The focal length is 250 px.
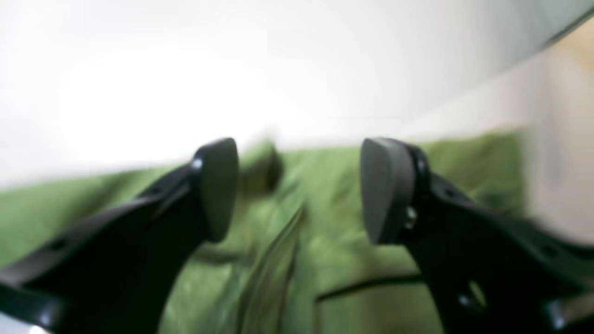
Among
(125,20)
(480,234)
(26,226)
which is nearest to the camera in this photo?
(480,234)

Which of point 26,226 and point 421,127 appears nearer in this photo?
point 26,226

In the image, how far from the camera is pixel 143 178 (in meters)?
0.162

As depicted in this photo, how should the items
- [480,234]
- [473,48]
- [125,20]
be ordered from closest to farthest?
[480,234] < [125,20] < [473,48]

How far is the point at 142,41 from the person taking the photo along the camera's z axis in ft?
0.618

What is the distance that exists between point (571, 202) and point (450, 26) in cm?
24.8

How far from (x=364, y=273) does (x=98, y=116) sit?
21.2 centimetres

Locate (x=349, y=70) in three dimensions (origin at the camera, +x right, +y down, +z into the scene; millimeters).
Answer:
(46, -95, 241)

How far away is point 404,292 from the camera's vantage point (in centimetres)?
18.8

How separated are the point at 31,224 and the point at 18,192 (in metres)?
0.021

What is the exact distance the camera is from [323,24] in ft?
0.811

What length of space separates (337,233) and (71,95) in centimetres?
20.4

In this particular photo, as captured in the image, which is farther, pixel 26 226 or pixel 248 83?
pixel 248 83

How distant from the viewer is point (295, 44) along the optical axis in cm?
23.0

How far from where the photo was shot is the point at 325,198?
0.623 ft

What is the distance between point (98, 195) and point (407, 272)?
217 millimetres

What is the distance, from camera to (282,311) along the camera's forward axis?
16.3 cm

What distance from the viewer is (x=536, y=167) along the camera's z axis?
28.1 cm

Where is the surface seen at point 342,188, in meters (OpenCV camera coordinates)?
(0.032, 0.014, 0.197)

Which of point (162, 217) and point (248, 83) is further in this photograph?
point (248, 83)

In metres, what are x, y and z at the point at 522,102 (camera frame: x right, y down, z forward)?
(0.274, -0.084, 0.310)

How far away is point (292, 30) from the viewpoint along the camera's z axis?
0.766ft

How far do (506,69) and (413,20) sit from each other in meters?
0.142
